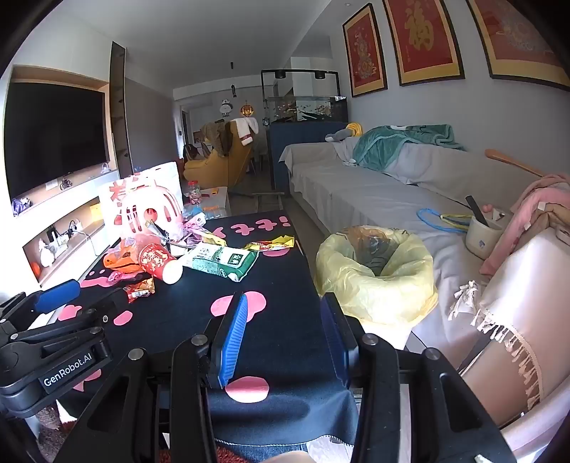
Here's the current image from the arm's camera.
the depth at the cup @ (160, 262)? Approximately 0.371 m.
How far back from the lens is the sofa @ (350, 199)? Approximately 1.046 m.
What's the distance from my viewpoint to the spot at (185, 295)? Approximately 0.361 m.
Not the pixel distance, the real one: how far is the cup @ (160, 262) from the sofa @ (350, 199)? Approximately 0.917 m.
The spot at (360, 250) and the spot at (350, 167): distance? Approximately 1.431 m.
